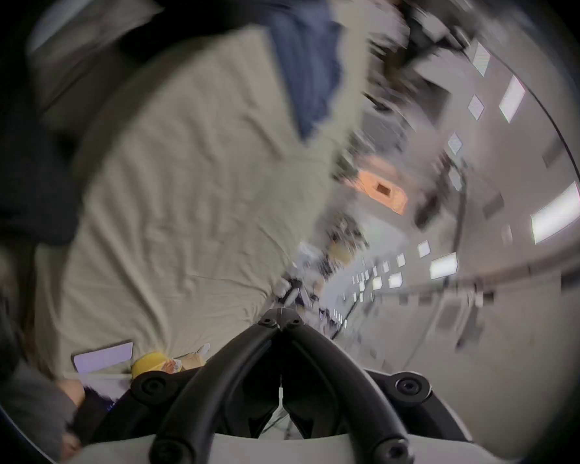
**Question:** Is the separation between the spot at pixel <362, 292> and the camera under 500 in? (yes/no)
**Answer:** yes

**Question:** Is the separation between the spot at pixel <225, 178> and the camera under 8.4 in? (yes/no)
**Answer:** no

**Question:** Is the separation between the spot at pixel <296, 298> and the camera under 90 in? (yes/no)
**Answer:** no

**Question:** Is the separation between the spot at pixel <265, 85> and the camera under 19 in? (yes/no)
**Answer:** yes

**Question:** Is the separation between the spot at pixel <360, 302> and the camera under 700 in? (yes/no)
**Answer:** yes

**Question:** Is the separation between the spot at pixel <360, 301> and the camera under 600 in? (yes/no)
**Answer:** yes

